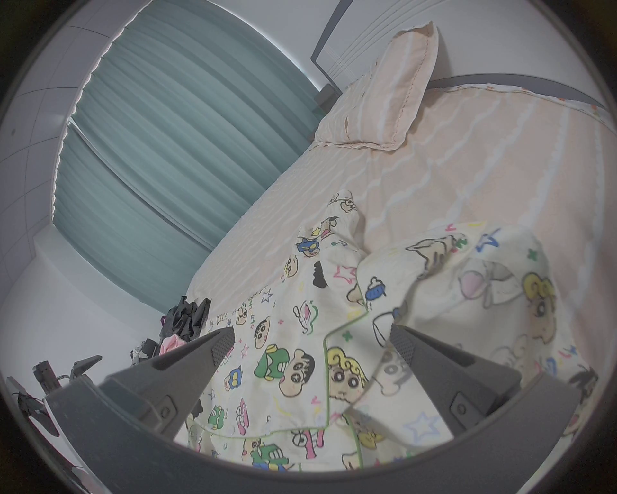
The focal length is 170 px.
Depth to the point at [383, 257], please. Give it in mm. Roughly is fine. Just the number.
136

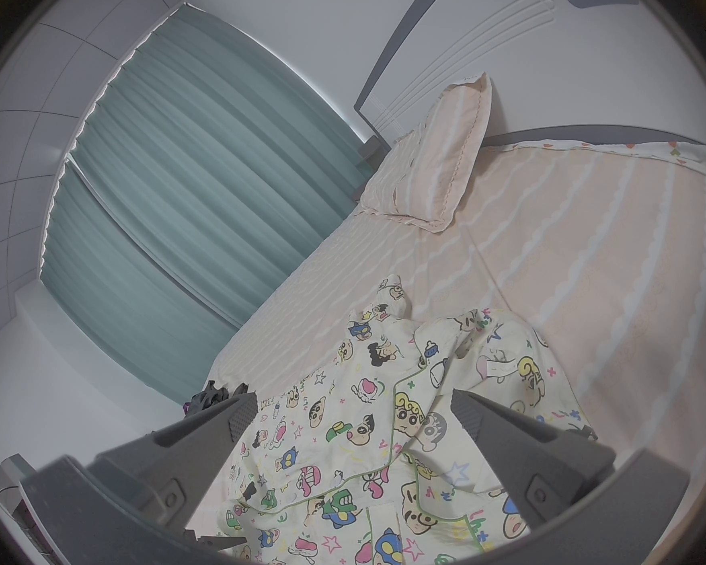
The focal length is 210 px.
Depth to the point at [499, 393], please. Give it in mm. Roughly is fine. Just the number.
149

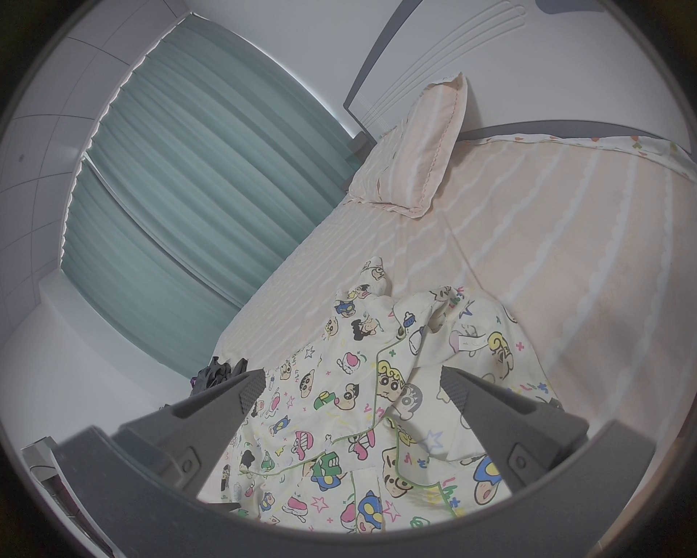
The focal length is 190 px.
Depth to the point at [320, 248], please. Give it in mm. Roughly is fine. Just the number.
804

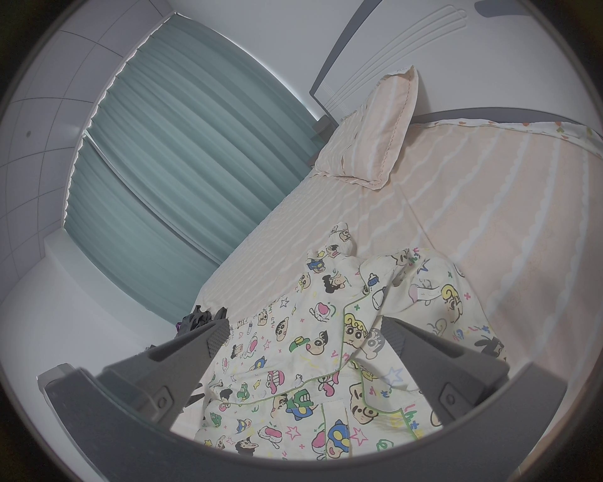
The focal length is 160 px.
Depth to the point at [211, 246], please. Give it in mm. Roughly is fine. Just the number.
1598

